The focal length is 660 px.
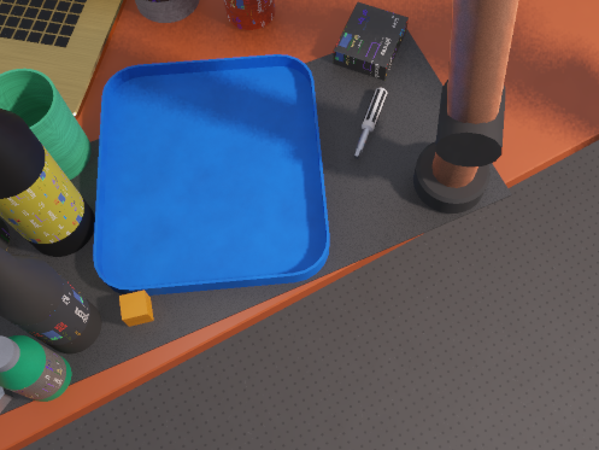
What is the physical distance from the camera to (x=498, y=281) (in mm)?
1693

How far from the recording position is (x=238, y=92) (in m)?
0.847

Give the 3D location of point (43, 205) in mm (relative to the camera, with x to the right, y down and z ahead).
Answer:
(-253, -19, 668)

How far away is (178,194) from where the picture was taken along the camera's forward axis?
2.594ft

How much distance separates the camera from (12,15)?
902 millimetres

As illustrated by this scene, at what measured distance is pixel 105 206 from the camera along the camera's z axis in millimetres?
788

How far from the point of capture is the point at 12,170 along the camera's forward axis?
0.603m

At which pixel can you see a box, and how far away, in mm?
[370,40], 842 mm

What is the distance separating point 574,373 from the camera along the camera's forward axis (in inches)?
62.64

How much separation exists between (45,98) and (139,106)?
11.2 cm

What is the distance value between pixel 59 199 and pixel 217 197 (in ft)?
0.589

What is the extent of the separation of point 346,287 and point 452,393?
14.58 inches

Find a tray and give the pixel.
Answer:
[210,176]

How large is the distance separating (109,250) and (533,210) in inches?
52.03

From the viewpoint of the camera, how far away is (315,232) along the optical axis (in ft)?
2.507

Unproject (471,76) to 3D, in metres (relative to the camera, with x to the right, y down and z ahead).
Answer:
(0.149, -0.128, 0.561)
